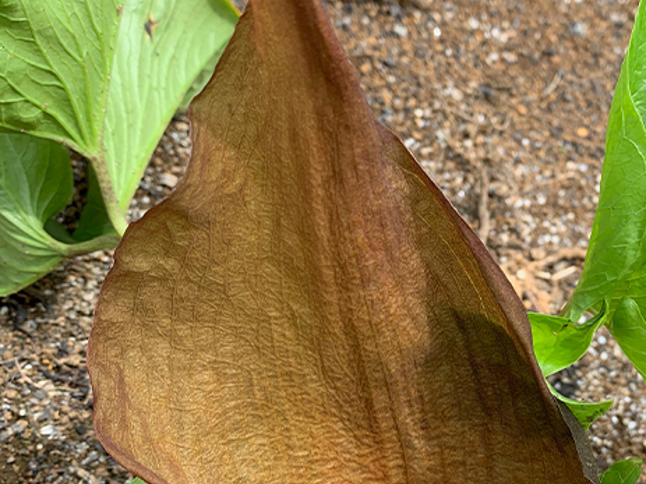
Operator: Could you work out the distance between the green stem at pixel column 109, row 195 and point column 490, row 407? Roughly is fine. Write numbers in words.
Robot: twelve centimetres
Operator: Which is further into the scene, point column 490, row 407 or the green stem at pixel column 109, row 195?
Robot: the green stem at pixel column 109, row 195
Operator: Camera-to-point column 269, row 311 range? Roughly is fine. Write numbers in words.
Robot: twenty-four centimetres
